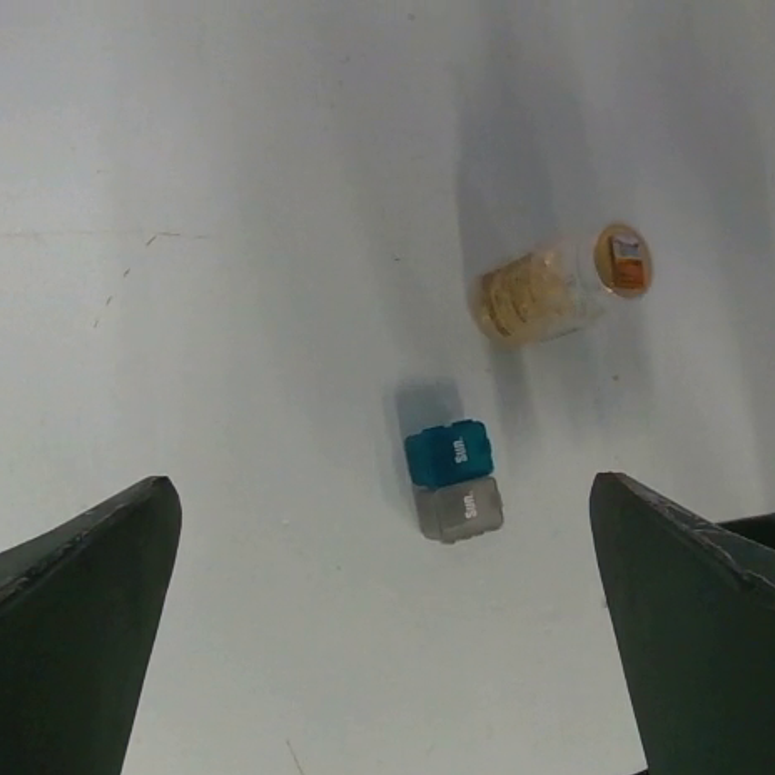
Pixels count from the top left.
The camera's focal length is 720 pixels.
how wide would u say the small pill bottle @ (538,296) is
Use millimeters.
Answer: 44 mm
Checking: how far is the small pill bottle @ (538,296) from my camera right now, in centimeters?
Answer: 36.1 cm
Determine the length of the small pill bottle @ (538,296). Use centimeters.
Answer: 10.0 cm
